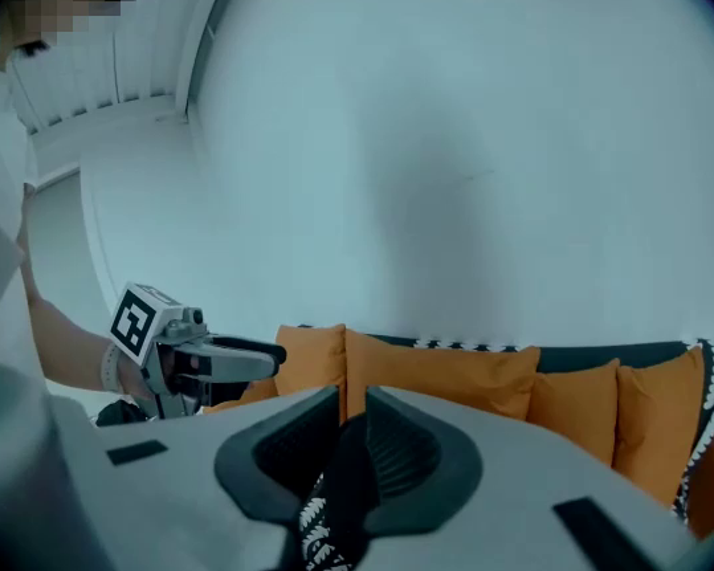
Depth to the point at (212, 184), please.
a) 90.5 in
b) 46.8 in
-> b) 46.8 in
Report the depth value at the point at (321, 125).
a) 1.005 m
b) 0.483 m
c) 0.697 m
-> b) 0.483 m
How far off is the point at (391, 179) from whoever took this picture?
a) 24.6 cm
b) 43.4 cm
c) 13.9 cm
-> b) 43.4 cm
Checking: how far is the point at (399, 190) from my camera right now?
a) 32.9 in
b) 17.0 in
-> b) 17.0 in
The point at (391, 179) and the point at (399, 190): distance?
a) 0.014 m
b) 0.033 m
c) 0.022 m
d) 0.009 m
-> b) 0.033 m
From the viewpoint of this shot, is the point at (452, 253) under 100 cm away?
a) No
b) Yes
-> b) Yes
